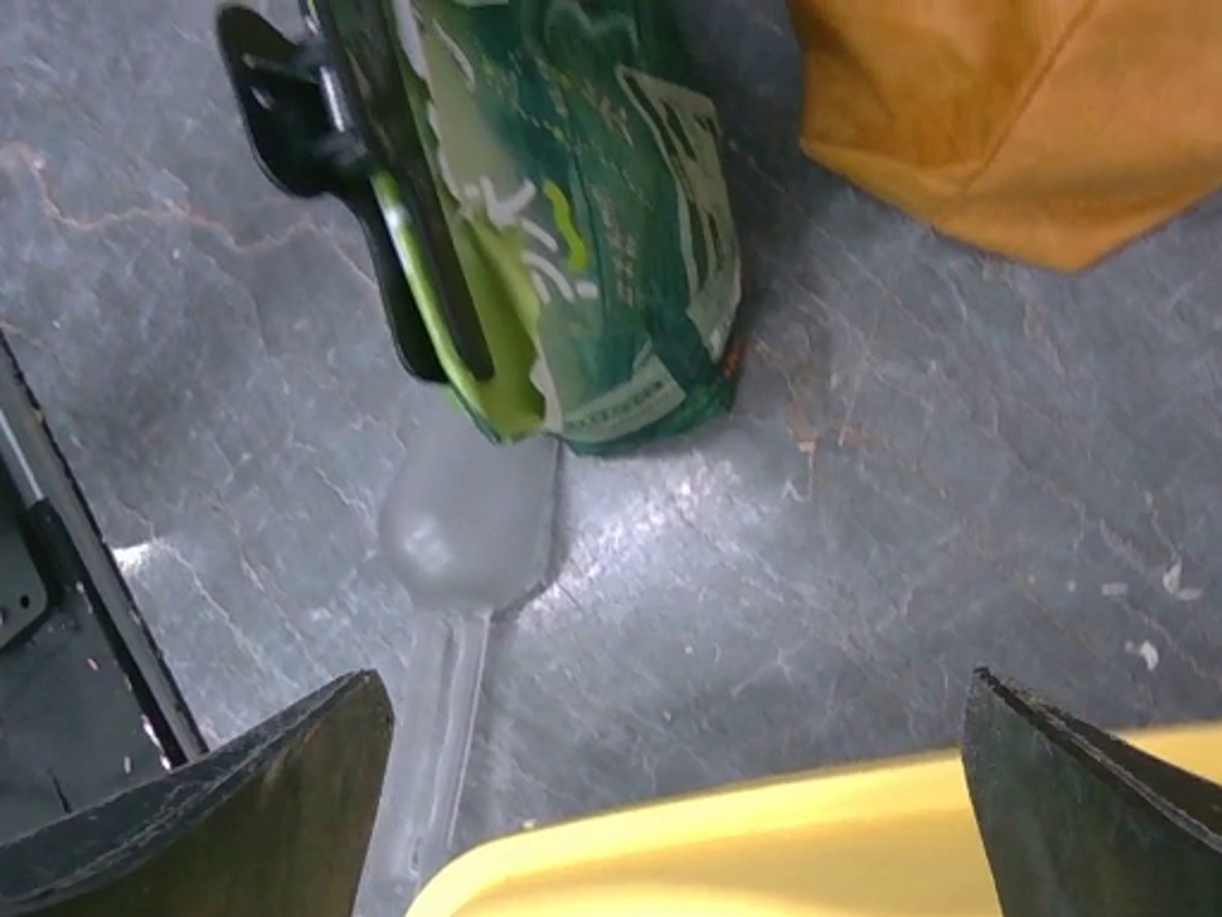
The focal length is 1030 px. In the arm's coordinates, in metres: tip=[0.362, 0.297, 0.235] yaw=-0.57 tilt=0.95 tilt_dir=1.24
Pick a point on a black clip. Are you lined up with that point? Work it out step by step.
Black clip: at (321, 149)
Going straight down, the gripper lands at: (874, 641)
Offset right in the picture ≈ -0.069 m
Offset up in the picture ≈ 0.095 m
Picture right, in the arm's axes = (cos(yaw), sin(yaw)) = (cos(-0.57), sin(-0.57)) = (0.842, -0.540)
Picture up, in the arm's axes = (-sin(yaw), cos(yaw)) = (0.540, 0.842)
Move = offset right × picture right + offset up × picture up = -0.069 × (0.842, -0.540) + 0.095 × (0.540, 0.842) = (-0.007, 0.117) m
Goal = tip + move = (0.362, 0.297) + (-0.007, 0.117) = (0.355, 0.414) m
Length of the move = √((-0.007)² + 0.117²) = 0.117 m
Lined up (within 0.02 m)? 0.117 ≥ 0.02, so no
